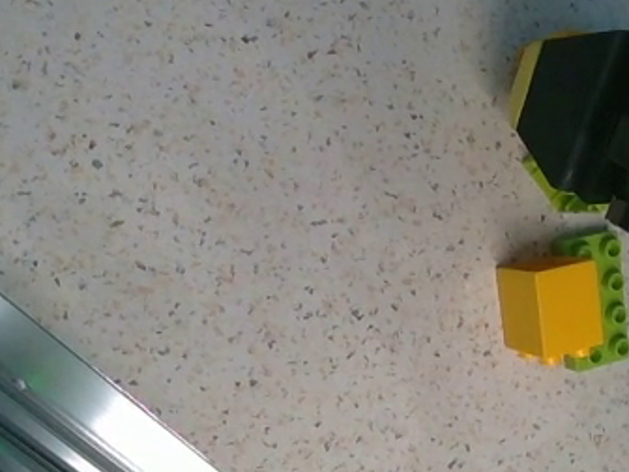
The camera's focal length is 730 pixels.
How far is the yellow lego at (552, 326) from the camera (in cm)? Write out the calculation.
Actual span: about 4.5 cm
Edges: (545, 260), (557, 364)
Span in the image = sqrt((557 - 545)^2 + (364 - 260)^2) = 105 px
Depth = focal length * actual span / span in the image = 730 * 4.5 / 105 = 31.3 cm
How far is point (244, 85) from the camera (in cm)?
28.8
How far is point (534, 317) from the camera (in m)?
0.314
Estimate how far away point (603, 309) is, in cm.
34.4
